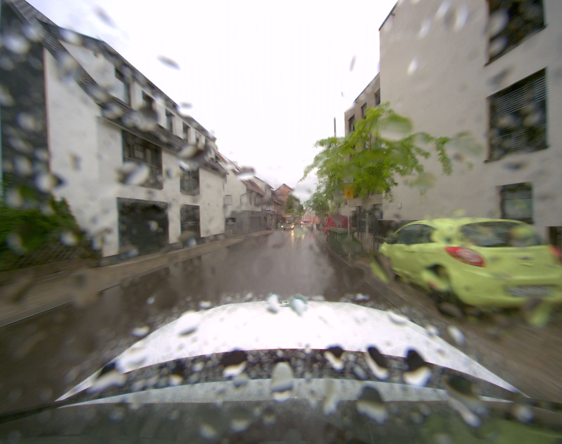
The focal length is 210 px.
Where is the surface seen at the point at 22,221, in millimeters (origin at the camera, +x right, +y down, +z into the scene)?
(-7007, 21, 5624)

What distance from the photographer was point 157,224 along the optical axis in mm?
11090

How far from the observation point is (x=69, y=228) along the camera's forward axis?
6.72 meters

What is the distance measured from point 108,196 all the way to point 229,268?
5423mm

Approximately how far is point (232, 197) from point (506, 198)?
2427cm

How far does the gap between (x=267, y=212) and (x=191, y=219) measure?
26936 mm

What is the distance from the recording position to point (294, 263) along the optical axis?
7.60 metres

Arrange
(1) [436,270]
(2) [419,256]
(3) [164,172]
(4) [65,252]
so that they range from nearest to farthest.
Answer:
(1) [436,270]
(2) [419,256]
(4) [65,252]
(3) [164,172]

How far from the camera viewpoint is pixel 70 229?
6.77 meters

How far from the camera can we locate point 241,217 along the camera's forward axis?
26.8 metres

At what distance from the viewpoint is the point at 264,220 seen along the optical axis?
38.4m

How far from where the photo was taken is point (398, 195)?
41.3 feet

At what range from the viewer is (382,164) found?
23.8 ft

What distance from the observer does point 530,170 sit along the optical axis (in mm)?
6633

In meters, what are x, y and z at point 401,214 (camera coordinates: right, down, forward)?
(6.88, -0.39, 12.44)

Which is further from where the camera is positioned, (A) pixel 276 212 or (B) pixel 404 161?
(A) pixel 276 212

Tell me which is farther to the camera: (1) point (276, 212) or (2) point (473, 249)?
(1) point (276, 212)

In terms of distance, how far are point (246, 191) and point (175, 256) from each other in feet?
57.3

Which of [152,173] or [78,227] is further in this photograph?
[152,173]

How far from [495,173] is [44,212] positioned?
48.8ft

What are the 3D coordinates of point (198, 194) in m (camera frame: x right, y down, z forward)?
(-6.00, -1.83, 14.67)

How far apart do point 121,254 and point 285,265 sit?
6.66 m

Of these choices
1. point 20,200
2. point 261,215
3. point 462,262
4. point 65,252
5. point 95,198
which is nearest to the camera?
point 462,262
